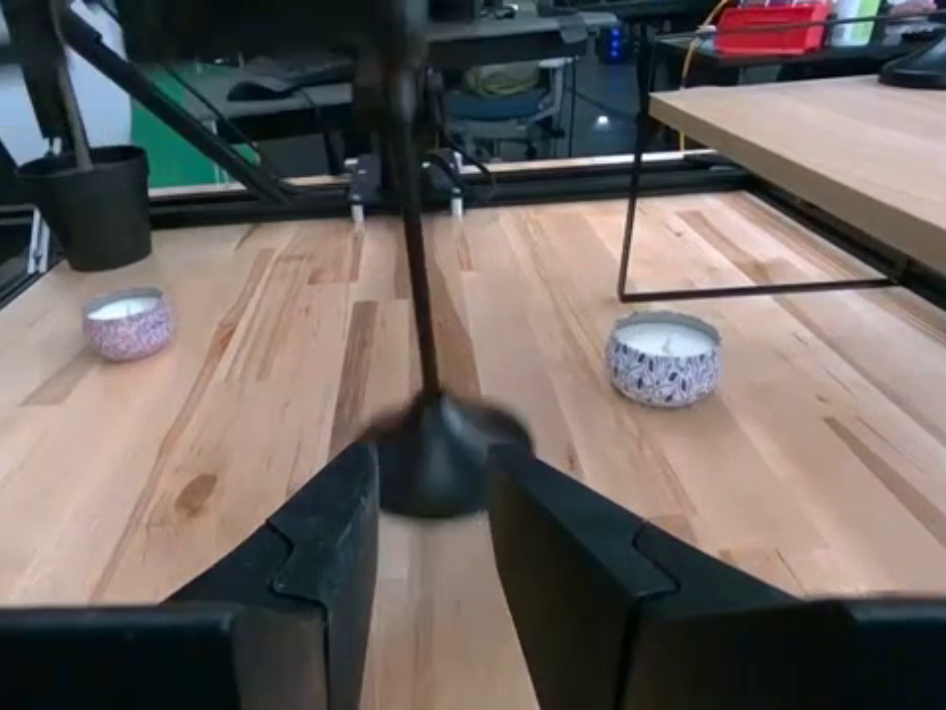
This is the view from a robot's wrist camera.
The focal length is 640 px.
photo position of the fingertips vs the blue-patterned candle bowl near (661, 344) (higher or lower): lower
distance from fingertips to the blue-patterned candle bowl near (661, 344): 29.8 centimeters
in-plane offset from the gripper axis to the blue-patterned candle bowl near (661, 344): 14.8 centimeters right; 6.6 centimeters down
